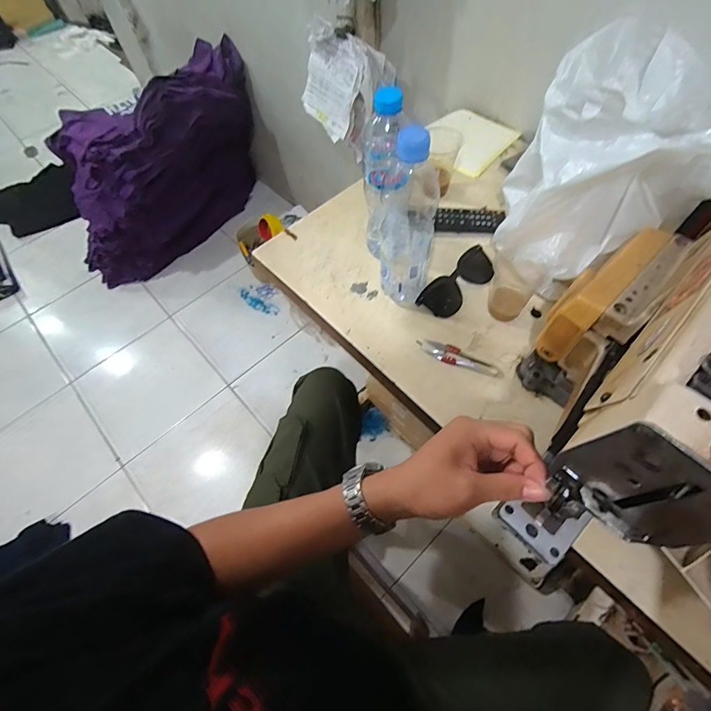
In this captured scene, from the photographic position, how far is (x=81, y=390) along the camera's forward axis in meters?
1.273

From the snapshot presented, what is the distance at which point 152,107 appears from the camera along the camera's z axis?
1.211m

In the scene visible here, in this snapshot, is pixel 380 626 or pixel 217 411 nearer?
pixel 380 626

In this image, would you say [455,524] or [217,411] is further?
[217,411]

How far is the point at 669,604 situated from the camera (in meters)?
0.383

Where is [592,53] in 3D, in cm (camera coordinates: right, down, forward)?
(26.0, -33.1, 42.6)

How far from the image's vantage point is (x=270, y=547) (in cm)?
37.7

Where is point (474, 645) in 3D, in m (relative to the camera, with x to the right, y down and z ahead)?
(0.166, 0.406, 0.544)

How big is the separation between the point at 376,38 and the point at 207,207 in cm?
94.7

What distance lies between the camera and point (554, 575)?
37.85 inches

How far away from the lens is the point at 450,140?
610 millimetres

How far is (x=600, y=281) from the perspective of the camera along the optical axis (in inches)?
16.31

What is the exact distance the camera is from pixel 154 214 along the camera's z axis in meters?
1.333

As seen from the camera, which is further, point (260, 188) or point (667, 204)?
point (260, 188)

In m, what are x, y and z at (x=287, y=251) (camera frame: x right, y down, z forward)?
(-0.112, -0.171, 0.642)

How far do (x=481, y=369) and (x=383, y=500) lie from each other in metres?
0.256

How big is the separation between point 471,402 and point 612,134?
1.100ft

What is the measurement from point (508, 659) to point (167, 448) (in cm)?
105.2

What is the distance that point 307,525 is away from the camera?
0.367m

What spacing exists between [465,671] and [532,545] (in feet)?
1.100

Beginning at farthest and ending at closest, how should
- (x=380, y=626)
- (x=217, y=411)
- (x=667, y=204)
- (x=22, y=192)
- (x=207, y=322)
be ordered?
(x=22, y=192) → (x=207, y=322) → (x=217, y=411) → (x=380, y=626) → (x=667, y=204)

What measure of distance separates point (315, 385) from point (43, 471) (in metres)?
1.022

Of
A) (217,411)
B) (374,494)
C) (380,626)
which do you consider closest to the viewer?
(374,494)
